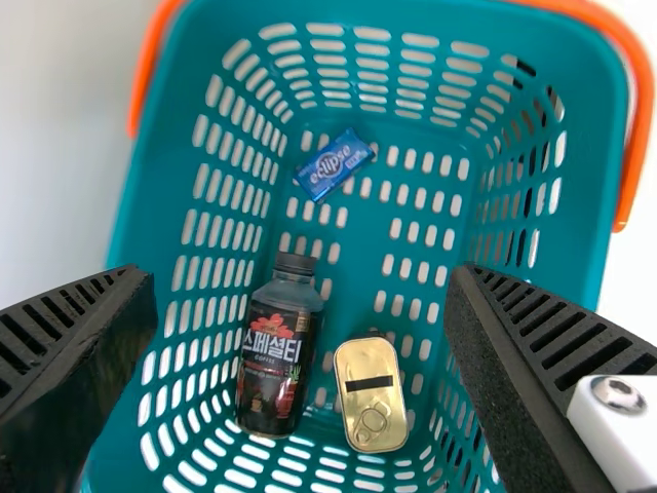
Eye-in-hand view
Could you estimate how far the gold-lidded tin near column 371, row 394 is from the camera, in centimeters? It's about 35.6 cm away.
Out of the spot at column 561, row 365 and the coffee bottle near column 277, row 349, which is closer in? The spot at column 561, row 365 is closer to the camera.
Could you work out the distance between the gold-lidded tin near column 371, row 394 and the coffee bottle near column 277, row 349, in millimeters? My estimate is 93 mm.
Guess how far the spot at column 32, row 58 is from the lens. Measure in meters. 0.374 m or so.
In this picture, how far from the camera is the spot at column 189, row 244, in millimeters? Close to 287 mm.
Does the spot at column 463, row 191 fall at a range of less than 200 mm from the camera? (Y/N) N.
